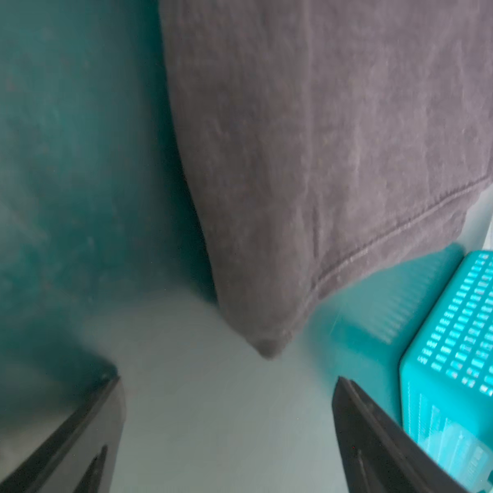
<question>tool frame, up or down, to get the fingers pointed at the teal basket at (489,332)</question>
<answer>down</answer>
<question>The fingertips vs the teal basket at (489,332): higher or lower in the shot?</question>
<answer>lower</answer>
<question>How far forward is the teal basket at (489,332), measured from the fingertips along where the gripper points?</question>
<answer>15.4 centimeters</answer>
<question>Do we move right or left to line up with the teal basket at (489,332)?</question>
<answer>right</answer>
